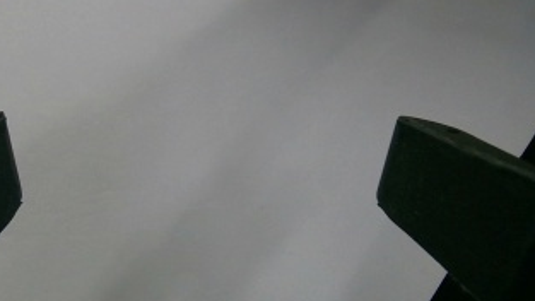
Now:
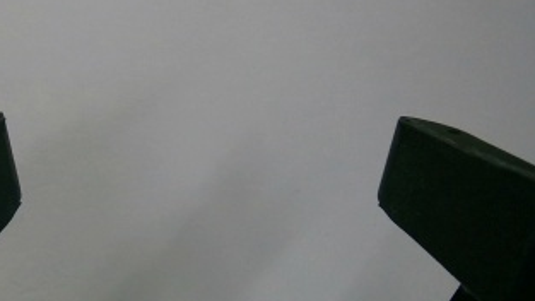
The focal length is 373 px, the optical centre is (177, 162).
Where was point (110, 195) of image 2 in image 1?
[63, 219]
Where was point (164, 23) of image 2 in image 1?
[124, 27]
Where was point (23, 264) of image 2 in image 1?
out of view
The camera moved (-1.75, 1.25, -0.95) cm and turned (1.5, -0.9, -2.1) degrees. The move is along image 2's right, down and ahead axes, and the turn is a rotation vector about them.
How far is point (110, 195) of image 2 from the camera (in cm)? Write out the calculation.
In image 1: (63, 219)
Lens distortion: small
Corrected for the turn = (63, 219) rotated by (-1.5, 0.9, 2.1) degrees = (67, 225)
Shift in x = 67 - 110 = -43 px
Pixels from centre = 67 - 177 = -110 px
Depth = (focal length * move right - pixels from centre * move ahead) / shift = (373 * (-1.75) - (-110) * (-0.95)) / (-43) = (-652.75 - 104.5) / (-43) = -757.25 / (-43) = 17.6 cm
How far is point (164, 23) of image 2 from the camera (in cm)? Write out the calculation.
In image 1: (124, 27)
Lens distortion: small
Corrected for the turn = (124, 27) rotated by (-1.5, 0.9, 2.1) degrees = (135, 36)
Shift in x = 135 - 164 = -29 px
Pixels from centre = 135 - 177 = -42 px
Depth = (focal length * move right - pixels from centre * move ahead) / shift = (373 * (-1.75) - (-42) * (-0.95)) / (-29) = (-652.75 - 39.9) / (-29) = -692.65 / (-29) = 23.9 cm
